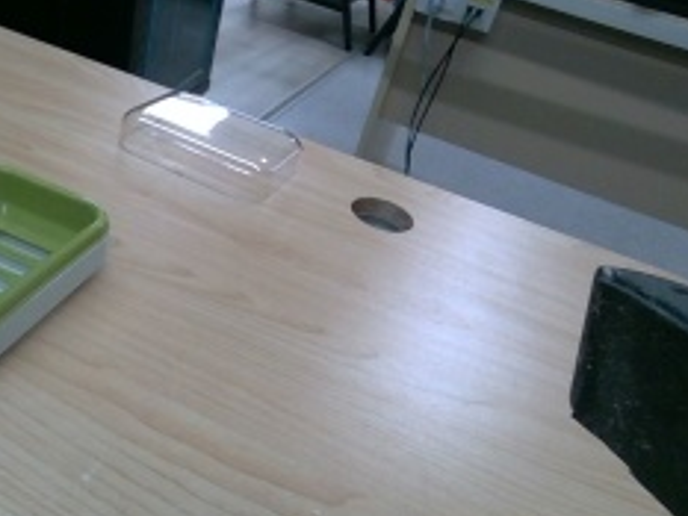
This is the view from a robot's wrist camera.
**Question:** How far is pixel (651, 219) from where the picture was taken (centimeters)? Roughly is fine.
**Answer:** 165 cm.

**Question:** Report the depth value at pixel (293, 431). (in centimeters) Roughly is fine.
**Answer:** 30 cm.

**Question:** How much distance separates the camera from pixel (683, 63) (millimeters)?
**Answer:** 1362 mm.

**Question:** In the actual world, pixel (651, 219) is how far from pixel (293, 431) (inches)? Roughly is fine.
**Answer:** 61 in.

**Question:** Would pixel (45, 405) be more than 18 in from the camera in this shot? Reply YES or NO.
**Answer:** NO.

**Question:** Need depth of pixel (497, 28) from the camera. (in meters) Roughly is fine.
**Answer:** 1.42 m.

